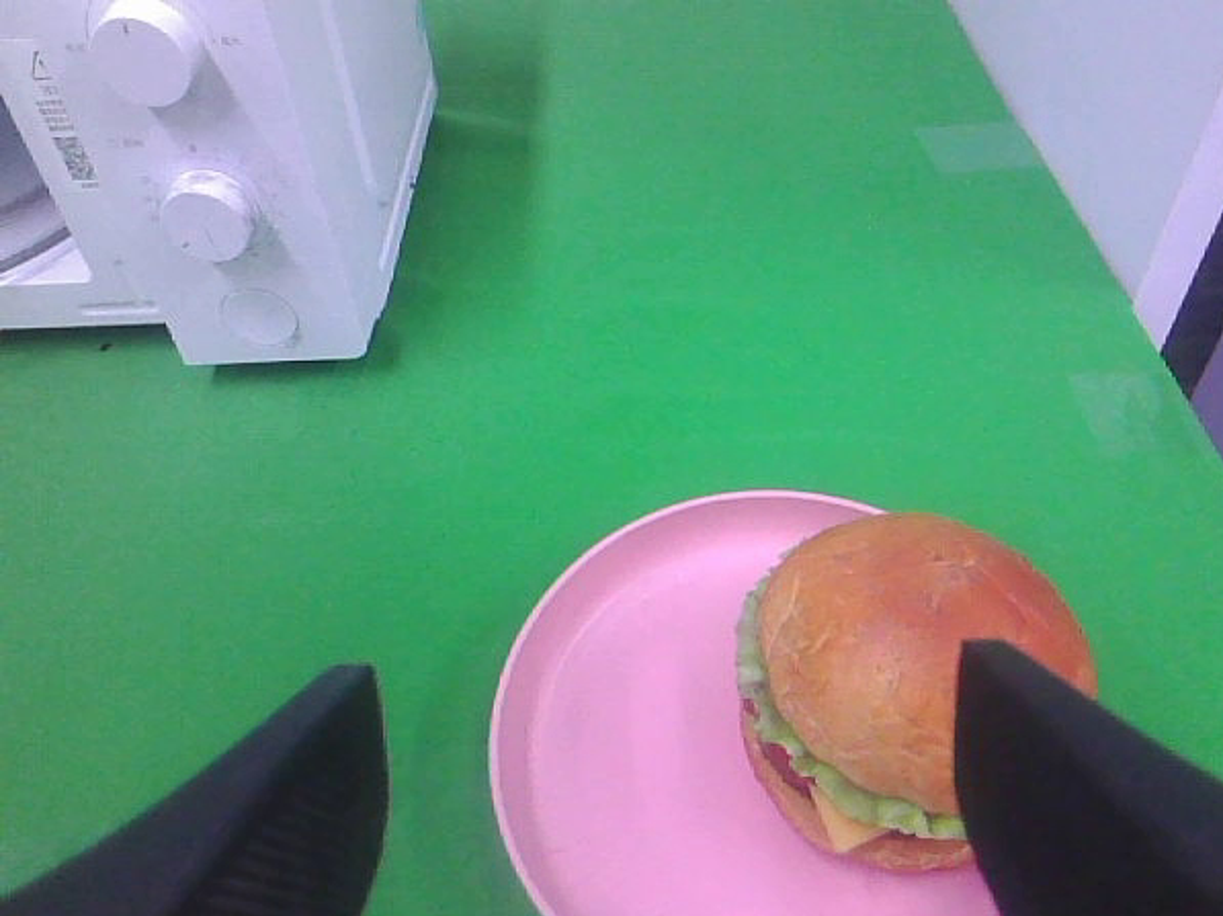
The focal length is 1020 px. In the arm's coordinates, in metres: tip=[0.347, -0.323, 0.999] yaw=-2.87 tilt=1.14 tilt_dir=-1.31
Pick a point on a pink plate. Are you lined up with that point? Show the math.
Pink plate: at (615, 759)
Spot straight below the gripper: below the image
Error right in the image ≈ 0.001 m
Error up in the image ≈ 0.128 m
Image right, in the arm's axes = (cos(yaw), sin(yaw)) = (cos(-2.87), sin(-2.87)) = (-0.963, -0.268)
Image up, in the arm's axes = (-sin(yaw), cos(yaw)) = (0.268, -0.963)
Move = error right · image right + error up · image up = 0.001 · (-0.963, -0.268) + 0.128 · (0.268, -0.963) = (0.033, -0.124) m
Target = tip + move = (0.347, -0.323) + (0.033, -0.124) = (0.380, -0.447) m
Length of the move = √(0.033² + (-0.124)²) = 0.128 m
Lined up (within 0.02 m)? 0.128 ≥ 0.02, so no
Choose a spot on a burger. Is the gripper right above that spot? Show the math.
Burger: at (892, 677)
Spot straight below the gripper: below the image
Error right in the image ≈ 0.081 m
Error up in the image ≈ 0.104 m
Image right, in the arm's axes = (cos(yaw), sin(yaw)) = (cos(-2.87), sin(-2.87)) = (-0.963, -0.268)
Image up, in the arm's axes = (-sin(yaw), cos(yaw)) = (0.268, -0.963)
Move = error right · image right + error up · image up = 0.081 · (-0.963, -0.268) + 0.104 · (0.268, -0.963) = (-0.050, -0.122) m
Target = tip + move = (0.347, -0.323) + (-0.050, -0.122) = (0.297, -0.445) m
Length of the move = √((-0.050)² + (-0.122)²) = 0.132 m
Lined up (within 0.02 m)? 0.132 ≥ 0.02, so no
